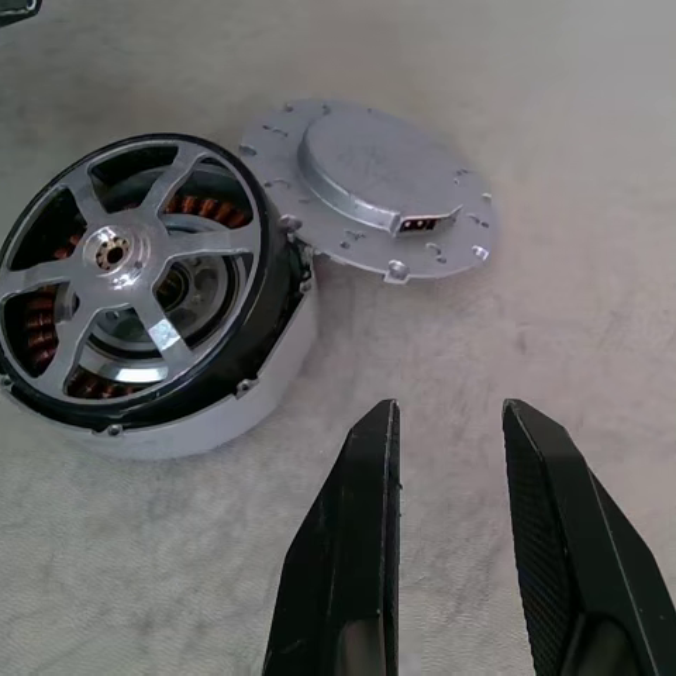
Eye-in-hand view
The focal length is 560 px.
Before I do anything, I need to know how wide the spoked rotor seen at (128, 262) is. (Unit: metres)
0.079 m.
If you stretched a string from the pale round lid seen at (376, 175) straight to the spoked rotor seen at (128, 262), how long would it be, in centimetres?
8.0 cm.
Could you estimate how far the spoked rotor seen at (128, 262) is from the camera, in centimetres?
13.9 cm.
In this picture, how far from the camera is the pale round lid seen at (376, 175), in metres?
0.178 m.
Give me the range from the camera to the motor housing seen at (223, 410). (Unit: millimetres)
140 mm.
